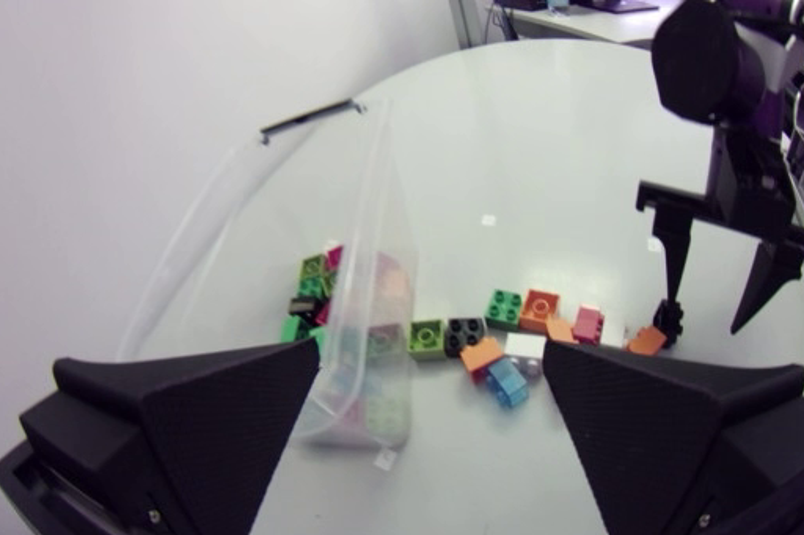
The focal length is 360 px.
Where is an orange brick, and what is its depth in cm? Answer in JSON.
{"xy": [481, 353], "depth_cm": 27.8}
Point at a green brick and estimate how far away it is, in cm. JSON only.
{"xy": [504, 300], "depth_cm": 32.0}
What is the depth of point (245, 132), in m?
0.590
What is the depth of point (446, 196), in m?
0.465
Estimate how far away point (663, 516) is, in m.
0.040
